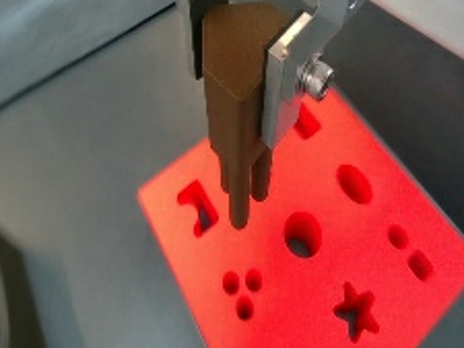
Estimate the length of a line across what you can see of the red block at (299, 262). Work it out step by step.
Actual size ≈ 22.8 cm
Opposite edges: (205, 338), (408, 176)
Size in pixels = √((408 - 205)² + (338 - 176)²) = 260 px
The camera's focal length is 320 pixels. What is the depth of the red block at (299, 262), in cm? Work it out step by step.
Depth = focal length × actual size / size in pixels = 320 × 22.8 / 260 = 28.1 cm
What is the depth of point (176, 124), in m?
0.419
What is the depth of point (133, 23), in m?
0.492
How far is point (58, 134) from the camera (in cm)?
42.0
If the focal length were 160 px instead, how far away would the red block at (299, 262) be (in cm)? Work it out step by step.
Depth = focal length × actual size / size in pixels = 160 × 22.8 / 260 = 14.0 cm
